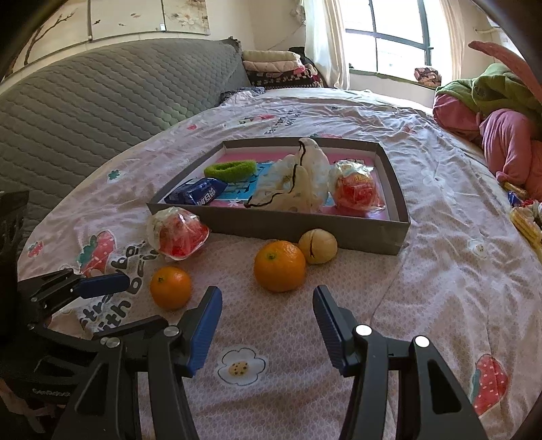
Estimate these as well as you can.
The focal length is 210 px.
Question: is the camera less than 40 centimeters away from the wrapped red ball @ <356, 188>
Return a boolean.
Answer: True

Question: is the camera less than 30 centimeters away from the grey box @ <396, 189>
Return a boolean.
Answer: True

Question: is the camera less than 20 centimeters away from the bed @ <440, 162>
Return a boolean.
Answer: False

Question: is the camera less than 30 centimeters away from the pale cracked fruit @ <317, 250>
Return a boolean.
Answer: True

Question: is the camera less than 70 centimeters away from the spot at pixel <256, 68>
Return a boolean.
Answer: False

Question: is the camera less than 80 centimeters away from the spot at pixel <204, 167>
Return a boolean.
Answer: True

